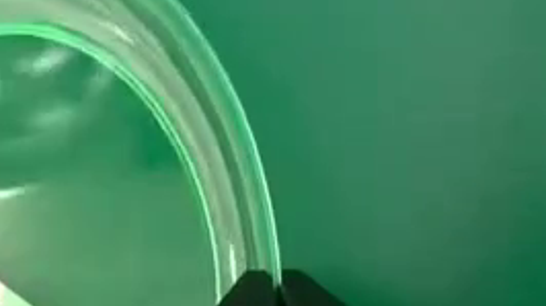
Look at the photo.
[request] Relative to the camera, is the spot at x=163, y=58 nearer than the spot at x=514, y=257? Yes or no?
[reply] No.
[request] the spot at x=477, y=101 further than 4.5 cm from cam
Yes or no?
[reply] Yes.
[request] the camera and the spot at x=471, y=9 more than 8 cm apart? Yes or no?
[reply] Yes.
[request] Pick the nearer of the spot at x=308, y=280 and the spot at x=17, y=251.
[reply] spot at x=308, y=280
